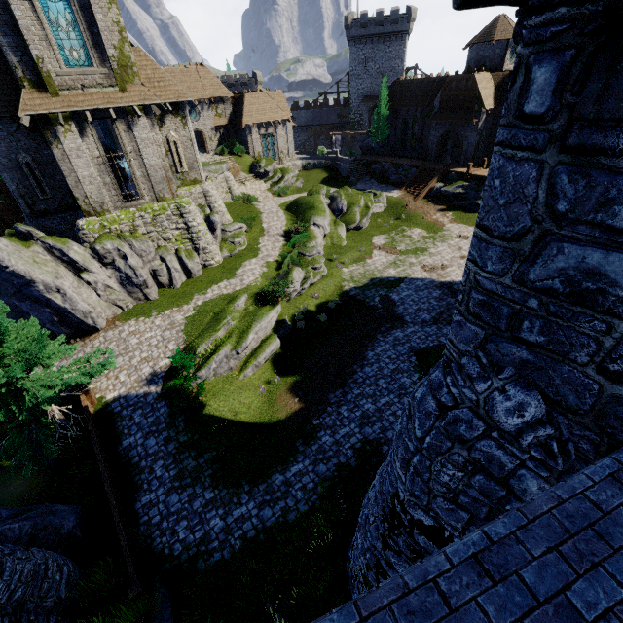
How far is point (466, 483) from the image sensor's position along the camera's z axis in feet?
14.2

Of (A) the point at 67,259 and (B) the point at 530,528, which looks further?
(A) the point at 67,259

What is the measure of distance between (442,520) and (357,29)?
233 ft

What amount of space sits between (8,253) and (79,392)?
8685 mm

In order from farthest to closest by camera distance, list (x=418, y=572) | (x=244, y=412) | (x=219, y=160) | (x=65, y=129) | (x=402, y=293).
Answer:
(x=219, y=160), (x=402, y=293), (x=65, y=129), (x=244, y=412), (x=418, y=572)

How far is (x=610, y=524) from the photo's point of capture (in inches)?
96.3

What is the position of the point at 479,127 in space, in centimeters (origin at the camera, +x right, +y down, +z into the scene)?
(1882, -2067, 3491)

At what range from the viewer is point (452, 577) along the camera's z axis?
2.25m

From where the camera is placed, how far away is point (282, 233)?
2888 centimetres

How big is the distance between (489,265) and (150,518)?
49.3 ft

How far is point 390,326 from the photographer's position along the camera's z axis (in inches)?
825

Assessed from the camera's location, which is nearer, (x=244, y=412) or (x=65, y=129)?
(x=244, y=412)

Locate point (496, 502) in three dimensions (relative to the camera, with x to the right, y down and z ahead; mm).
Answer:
(2509, 2588, 4215)

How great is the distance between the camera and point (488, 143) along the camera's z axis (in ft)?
123

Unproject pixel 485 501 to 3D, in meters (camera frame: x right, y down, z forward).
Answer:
(2.37, 2.59, 4.24)

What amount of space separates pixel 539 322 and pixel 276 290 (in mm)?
17893

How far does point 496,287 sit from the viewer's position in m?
3.46

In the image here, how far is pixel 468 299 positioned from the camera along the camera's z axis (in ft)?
12.6

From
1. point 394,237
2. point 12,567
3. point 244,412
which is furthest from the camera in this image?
point 394,237

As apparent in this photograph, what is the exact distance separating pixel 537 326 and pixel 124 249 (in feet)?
72.3

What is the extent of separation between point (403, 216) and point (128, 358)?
30199mm

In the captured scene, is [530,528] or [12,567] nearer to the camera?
[530,528]

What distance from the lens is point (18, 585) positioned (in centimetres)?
890
